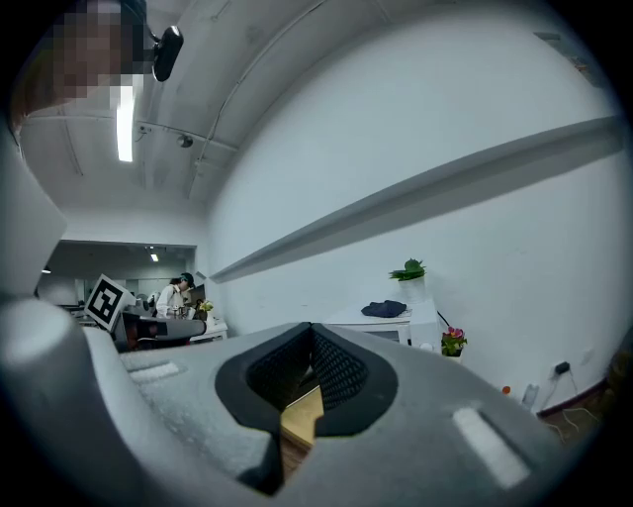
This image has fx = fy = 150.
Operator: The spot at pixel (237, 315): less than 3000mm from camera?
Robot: Yes.
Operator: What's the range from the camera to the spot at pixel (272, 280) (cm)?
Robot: 136.6
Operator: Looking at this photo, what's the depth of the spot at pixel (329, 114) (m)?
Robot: 0.792
